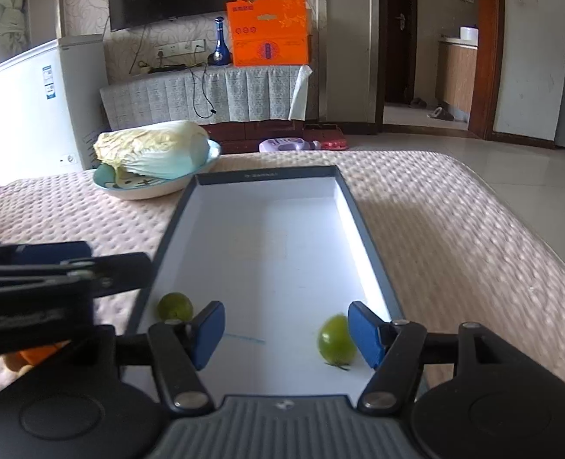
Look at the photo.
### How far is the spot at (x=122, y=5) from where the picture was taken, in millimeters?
approx. 1634 millimeters

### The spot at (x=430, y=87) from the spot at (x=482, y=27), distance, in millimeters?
approx. 1197 millimeters

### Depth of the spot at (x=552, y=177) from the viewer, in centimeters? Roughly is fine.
approx. 165 centimeters

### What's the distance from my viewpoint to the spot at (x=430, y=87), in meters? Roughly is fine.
approx. 2.75 meters

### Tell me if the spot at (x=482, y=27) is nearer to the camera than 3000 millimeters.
yes

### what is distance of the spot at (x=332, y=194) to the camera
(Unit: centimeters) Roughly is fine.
approx. 38 centimeters

